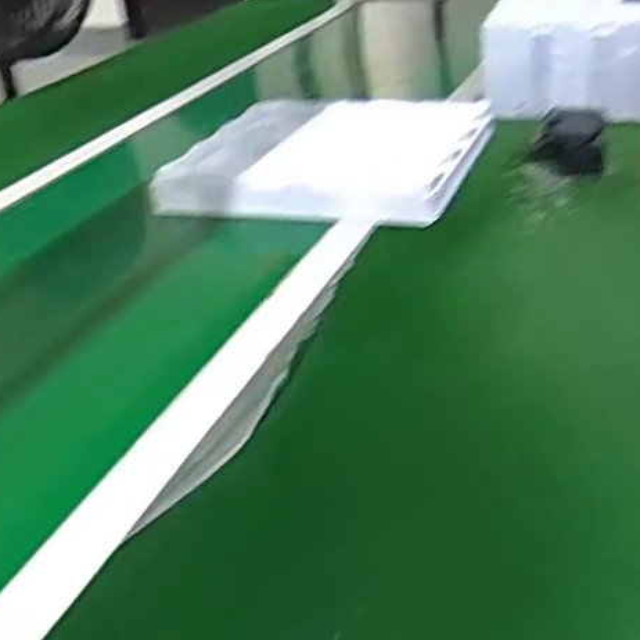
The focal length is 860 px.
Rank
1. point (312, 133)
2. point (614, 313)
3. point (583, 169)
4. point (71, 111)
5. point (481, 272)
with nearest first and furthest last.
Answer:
point (614, 313) < point (481, 272) < point (583, 169) < point (312, 133) < point (71, 111)

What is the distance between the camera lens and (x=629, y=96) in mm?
926

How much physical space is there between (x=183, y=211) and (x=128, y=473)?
0.405 meters

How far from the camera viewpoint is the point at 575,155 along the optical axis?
867 mm

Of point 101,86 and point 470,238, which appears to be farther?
point 101,86

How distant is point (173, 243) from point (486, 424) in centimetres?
43.7

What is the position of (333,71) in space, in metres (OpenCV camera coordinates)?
(0.027, -0.510, 1.743)

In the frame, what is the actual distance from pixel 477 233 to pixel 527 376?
0.804 ft

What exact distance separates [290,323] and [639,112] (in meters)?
0.502

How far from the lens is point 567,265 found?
2.444 feet

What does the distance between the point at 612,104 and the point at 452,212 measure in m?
0.265

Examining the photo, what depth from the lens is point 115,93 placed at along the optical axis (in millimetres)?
1569

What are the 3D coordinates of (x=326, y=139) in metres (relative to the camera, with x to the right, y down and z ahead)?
(0.007, -0.206, 0.971)

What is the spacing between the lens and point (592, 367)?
0.590 m

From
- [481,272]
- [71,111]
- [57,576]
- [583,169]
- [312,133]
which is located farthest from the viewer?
[71,111]

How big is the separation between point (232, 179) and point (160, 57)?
0.857 metres

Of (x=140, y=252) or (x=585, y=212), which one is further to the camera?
(x=140, y=252)

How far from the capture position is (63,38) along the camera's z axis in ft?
4.919

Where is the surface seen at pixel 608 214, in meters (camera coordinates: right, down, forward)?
(0.267, -0.098, 0.783)

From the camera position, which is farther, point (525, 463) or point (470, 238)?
point (470, 238)

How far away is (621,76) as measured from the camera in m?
0.930

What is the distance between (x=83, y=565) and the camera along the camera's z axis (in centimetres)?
49.3

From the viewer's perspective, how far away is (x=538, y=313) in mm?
696
